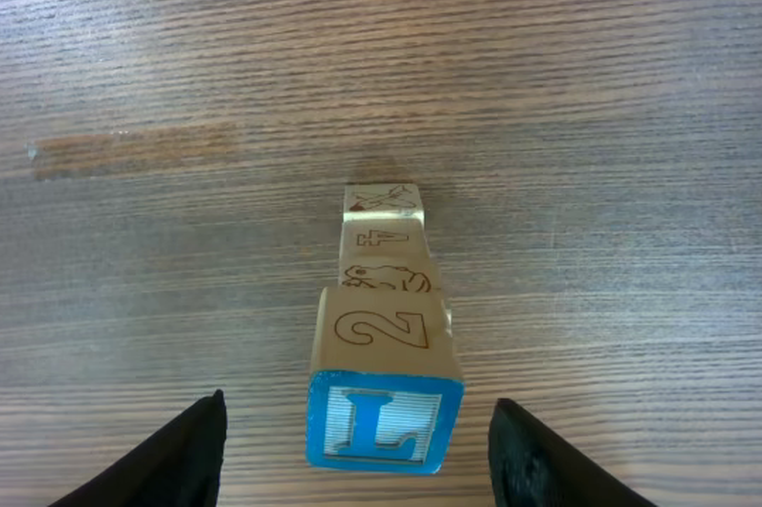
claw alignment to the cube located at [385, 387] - Right by 6 millimeters, up by 8 millimeters
